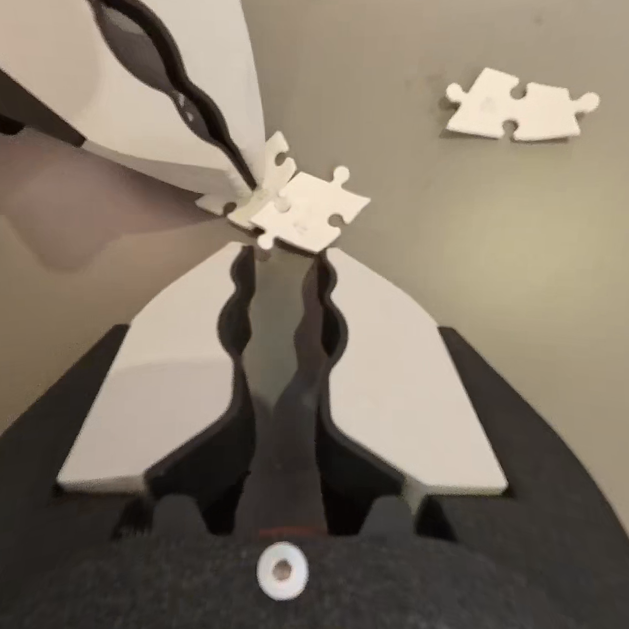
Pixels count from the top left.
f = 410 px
**Depth to the point at (465, 348), please. Give it in inches.**
3.6 inches

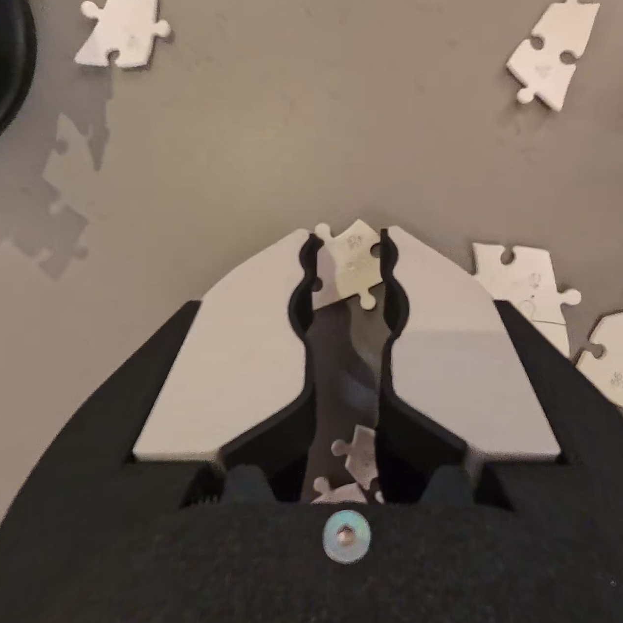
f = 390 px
**Depth to the point at (286, 357), please. Give it in inches.**
3.2 inches

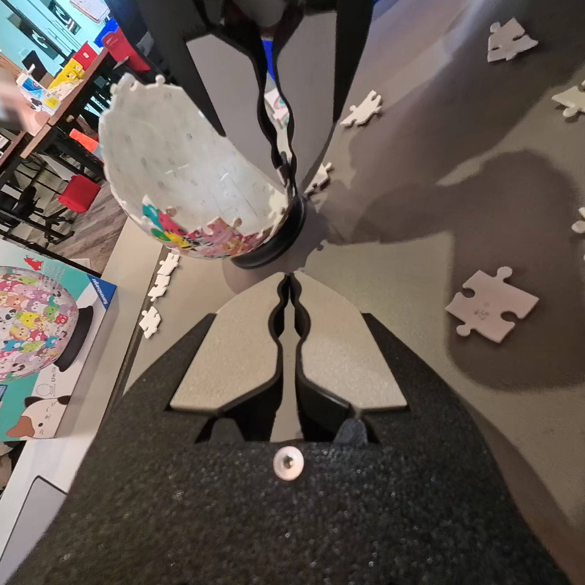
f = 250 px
**Depth to the point at (303, 22), please. Give it in inches.**
3.8 inches

